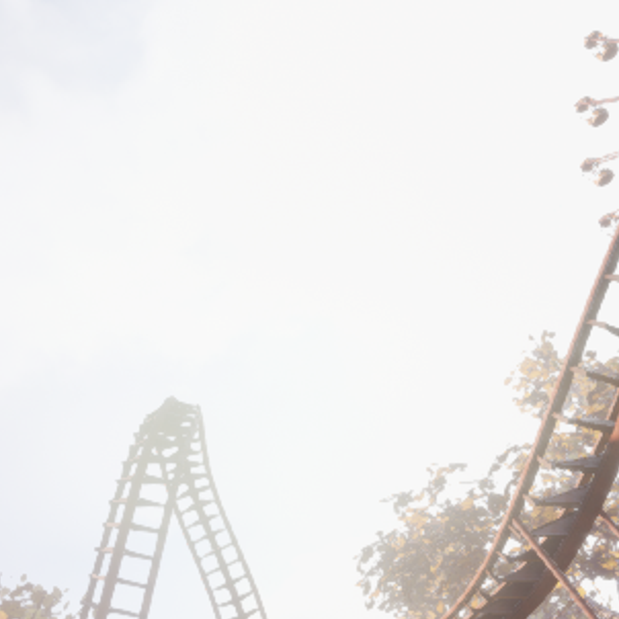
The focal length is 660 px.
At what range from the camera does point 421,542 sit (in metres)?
53.6

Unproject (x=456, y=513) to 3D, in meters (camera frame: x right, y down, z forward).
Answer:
(10.73, 15.46, 50.19)

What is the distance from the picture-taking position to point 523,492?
46.0 ft

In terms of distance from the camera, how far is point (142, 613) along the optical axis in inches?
816

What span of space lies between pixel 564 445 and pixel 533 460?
152 ft

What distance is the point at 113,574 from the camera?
20.6 metres

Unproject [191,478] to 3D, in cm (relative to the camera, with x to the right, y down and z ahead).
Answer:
(-603, 857, 3224)

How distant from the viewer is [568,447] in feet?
185

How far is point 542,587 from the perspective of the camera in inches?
612

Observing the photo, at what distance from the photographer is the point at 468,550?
49.5 metres

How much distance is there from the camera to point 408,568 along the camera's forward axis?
5092 centimetres

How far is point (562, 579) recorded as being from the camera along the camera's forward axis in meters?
13.5

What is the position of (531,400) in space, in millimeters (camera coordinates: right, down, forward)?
(22039, 9433, 68662)
